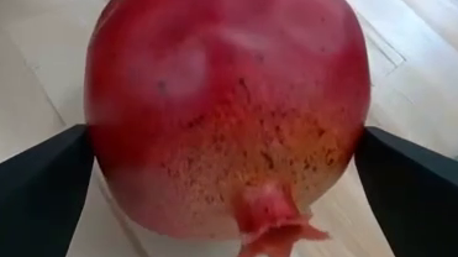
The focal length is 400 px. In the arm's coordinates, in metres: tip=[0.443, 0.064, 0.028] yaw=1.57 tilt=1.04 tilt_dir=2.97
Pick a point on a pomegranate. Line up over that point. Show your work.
Pomegranate: pixel (224, 90)
Spot straight below the gripper: (227, 142)
Gap right in the image ≈ -0.012 m
Gap up in the image ≈ -0.007 m, after correcting for the viewing angle (in raw pixels, the point is above the landing spot)
Image right, in the arm's axes = (cos(yaw), sin(yaw)) = (cos(1.57), sin(1.57)) = (0.001, 1.000)
Image up, in the arm's axes = (-sin(yaw), cos(yaw)) = (-1.000, 0.001)
Move = gap right * image right + gap up * image up = -0.012 * (0.001, 1.000) + (-0.007) * (-1.000, 0.001) = (0.007, -0.012) m
New position = tip + move = (0.443, 0.064) + (0.007, -0.012) = (0.450, 0.052) m
Distance to move = sqrt(0.007^2 + (-0.012)^2) = 0.014 m
Lined up to begin with (within 0.02 m)? 0.014 < 0.02, so yes
